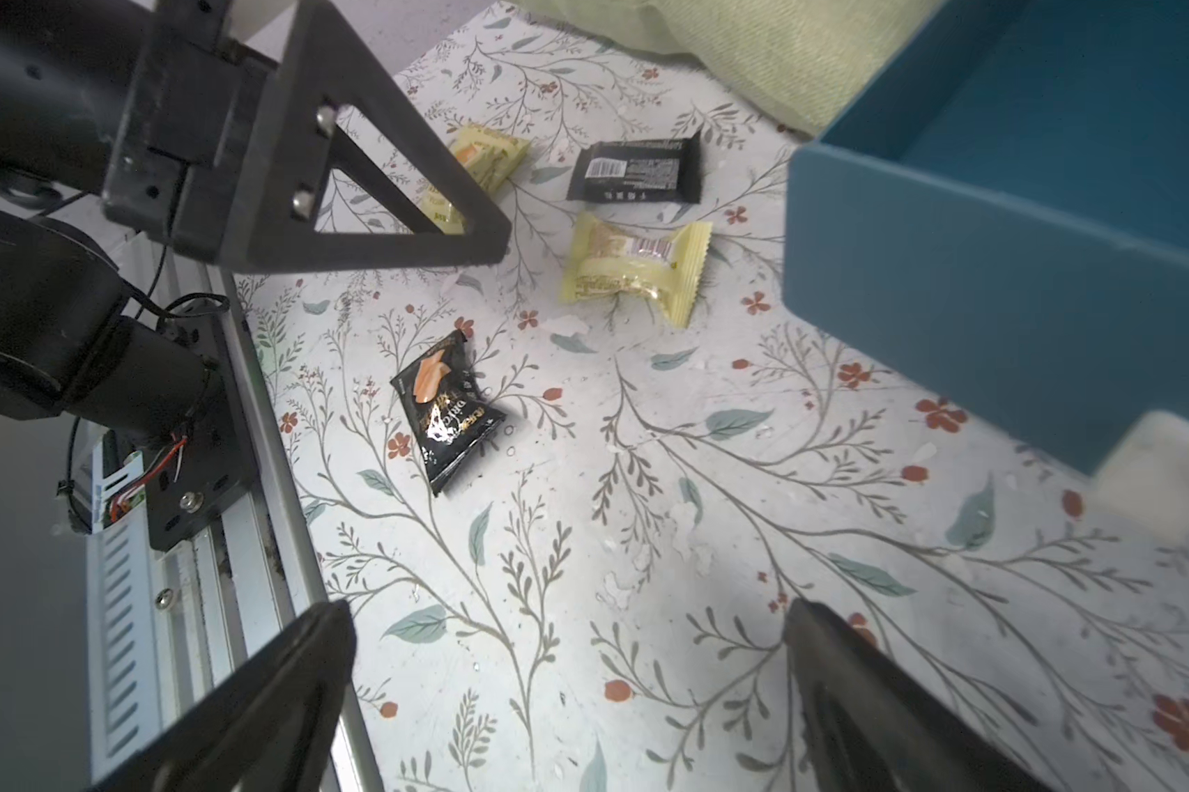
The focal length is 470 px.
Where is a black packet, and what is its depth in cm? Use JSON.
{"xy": [654, 169], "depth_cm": 30.6}
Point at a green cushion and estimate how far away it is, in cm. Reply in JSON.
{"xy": [794, 27], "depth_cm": 22.7}
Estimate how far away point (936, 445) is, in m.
0.197
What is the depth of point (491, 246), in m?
0.163
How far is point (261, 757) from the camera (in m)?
0.073
